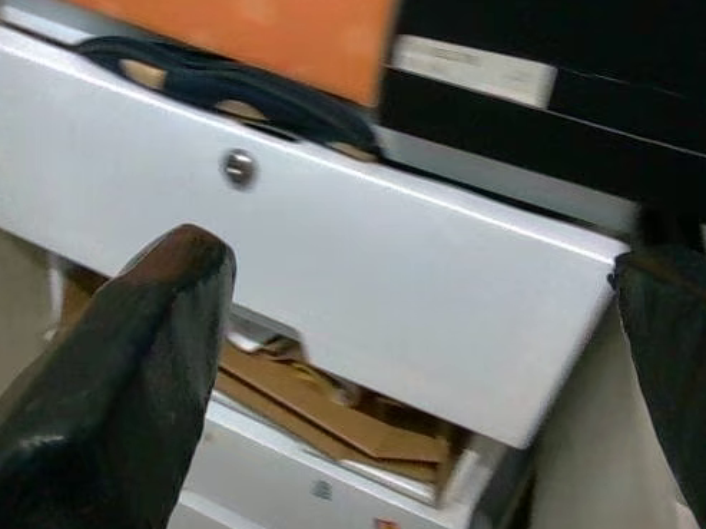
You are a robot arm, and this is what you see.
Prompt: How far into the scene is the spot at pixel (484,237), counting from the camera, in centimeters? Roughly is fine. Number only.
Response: 29

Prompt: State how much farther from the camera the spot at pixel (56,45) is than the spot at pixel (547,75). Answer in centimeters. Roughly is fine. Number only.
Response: 12

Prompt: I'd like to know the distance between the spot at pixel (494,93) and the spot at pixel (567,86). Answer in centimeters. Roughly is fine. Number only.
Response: 3

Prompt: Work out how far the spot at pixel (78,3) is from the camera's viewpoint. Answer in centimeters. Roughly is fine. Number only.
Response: 33

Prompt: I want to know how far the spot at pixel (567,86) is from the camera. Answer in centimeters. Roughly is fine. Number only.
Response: 23

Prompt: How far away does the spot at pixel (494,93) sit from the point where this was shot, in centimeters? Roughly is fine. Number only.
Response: 25

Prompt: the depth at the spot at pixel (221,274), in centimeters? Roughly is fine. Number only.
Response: 9

